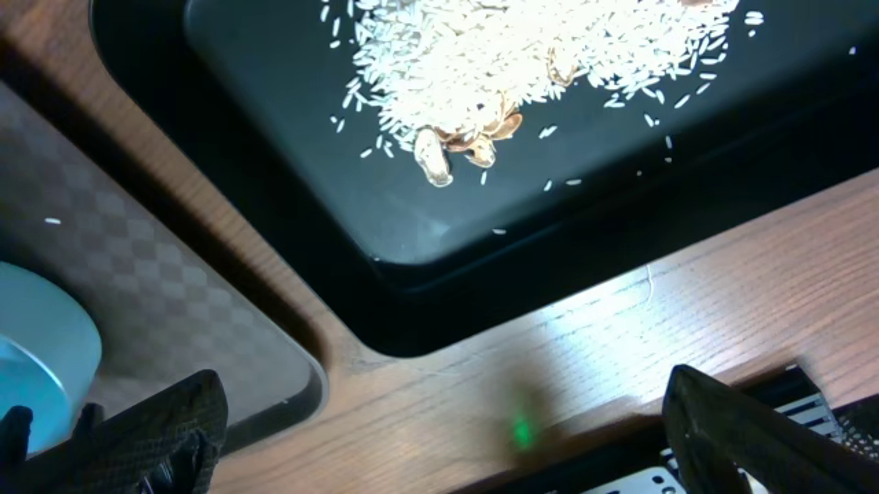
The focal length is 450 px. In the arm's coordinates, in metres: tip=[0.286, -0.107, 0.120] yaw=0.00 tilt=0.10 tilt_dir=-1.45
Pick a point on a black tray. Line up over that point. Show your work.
Black tray: at (227, 67)
Where the gripper would land: (433, 179)
Gap right in the picture ≈ -0.085 m
Gap up in the picture ≈ 0.049 m
Picture right, in the arm's axes = (cos(yaw), sin(yaw)) = (cos(0.00), sin(0.00)) = (1.000, 0.000)
Picture up, in the arm's axes = (-sin(yaw), cos(yaw)) = (0.000, 1.000)
Move = gap right × picture right + gap up × picture up = -0.085 × (1.000, 0.000) + 0.049 × (0.000, 1.000) = (-0.085, 0.049) m
Target = tip + move = (0.286, -0.107) + (-0.085, 0.049) = (0.201, -0.058) m
Distance to move = √((-0.085)² + 0.049²) = 0.098 m
Lined up before the move (within 0.02 m)? 0.098 ≥ 0.02, so no
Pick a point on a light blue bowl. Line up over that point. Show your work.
Light blue bowl: at (50, 340)
Where the gripper would land: (433, 179)
Gap right in the picture ≈ -0.196 m
Gap up in the picture ≈ -0.079 m
Picture right, in the arm's axes = (cos(yaw), sin(yaw)) = (cos(0.00), sin(0.00)) = (1.000, 0.000)
Picture up, in the arm's axes = (-sin(yaw), cos(yaw)) = (0.000, 1.000)
Move = gap right × picture right + gap up × picture up = -0.196 × (1.000, 0.000) + (-0.079) × (0.000, 1.000) = (-0.196, -0.079) m
Target = tip + move = (0.286, -0.107) + (-0.196, -0.079) = (0.090, -0.186) m
Distance to move = √((-0.196)² + (-0.079)²) = 0.211 m
Lined up before the move (within 0.02 m)? 0.211 ≥ 0.02, so no
